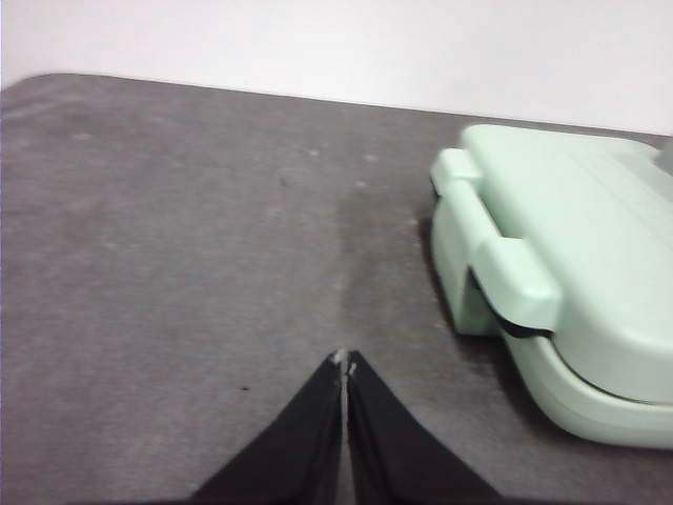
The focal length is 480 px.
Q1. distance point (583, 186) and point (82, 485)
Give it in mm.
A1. 311

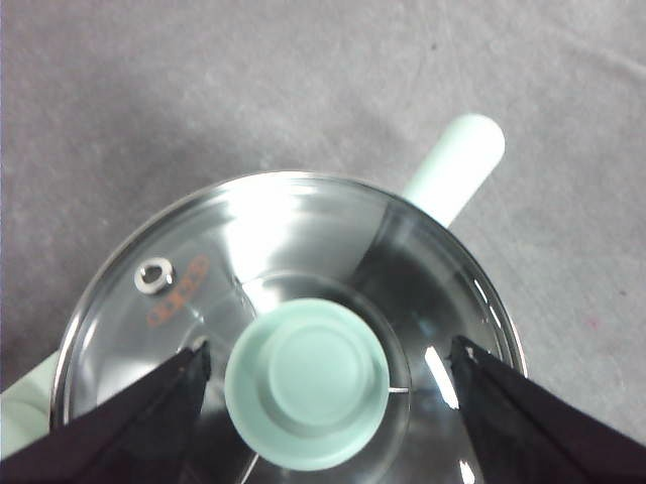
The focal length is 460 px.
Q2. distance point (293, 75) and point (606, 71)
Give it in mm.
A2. 282

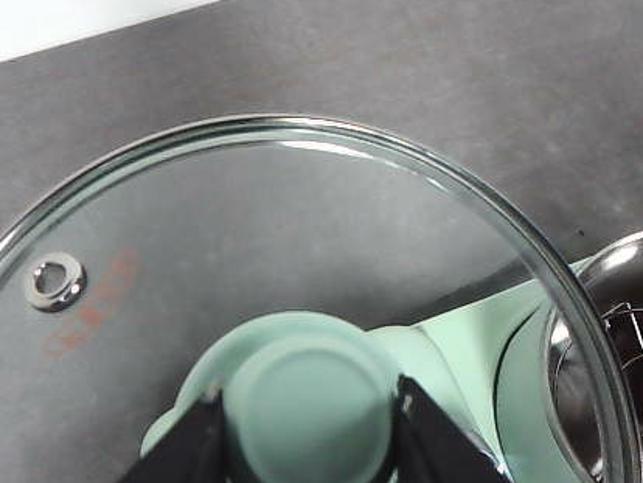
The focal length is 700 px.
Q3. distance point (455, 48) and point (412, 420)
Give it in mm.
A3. 497

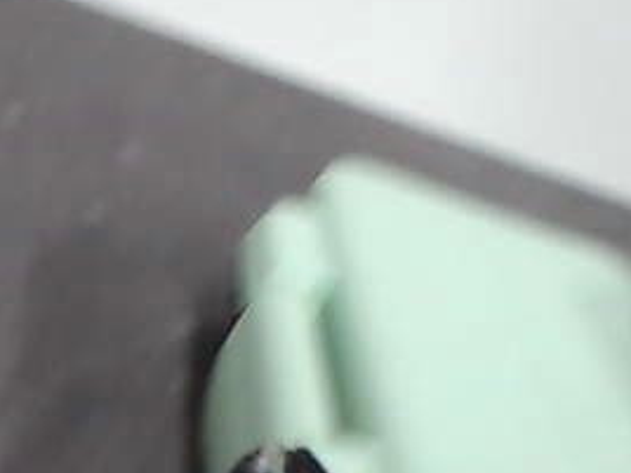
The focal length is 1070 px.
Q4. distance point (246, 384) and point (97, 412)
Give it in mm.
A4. 73

